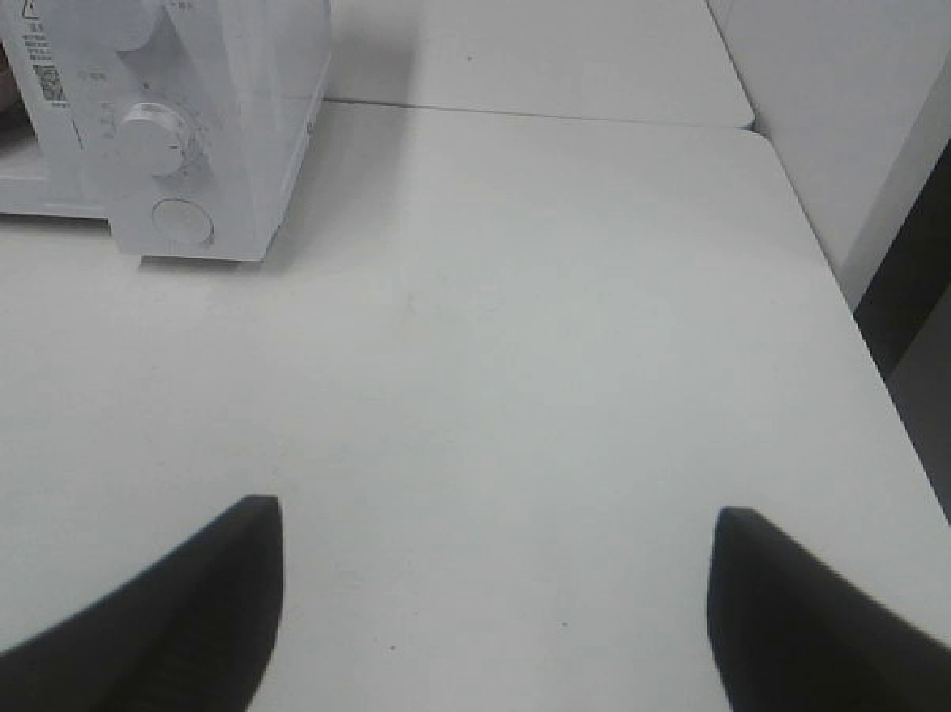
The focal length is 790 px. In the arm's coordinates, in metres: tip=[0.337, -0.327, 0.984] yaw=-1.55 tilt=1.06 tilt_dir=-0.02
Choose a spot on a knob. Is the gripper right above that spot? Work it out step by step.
Knob: pixel (152, 138)
Where the gripper would land: below the image
Error right in the image ≈ -0.177 m
Error up in the image ≈ 0.318 m
Image right, in the arm's axes = (cos(yaw), sin(yaw)) = (cos(-1.55), sin(-1.55)) = (0.021, -1.000)
Image up, in the arm's axes = (-sin(yaw), cos(yaw)) = (1.000, 0.021)
Move = error right * image right + error up * image up = -0.177 * (0.021, -1.000) + 0.318 * (1.000, 0.021) = (0.314, 0.184) m
New position = tip + move = (0.337, -0.327) + (0.314, 0.184) = (0.651, -0.143) m
Distance to move = sqrt(0.314^2 + 0.184^2) = 0.364 m
Lined up (within 0.02 m)? 0.364 >= 0.02, so no
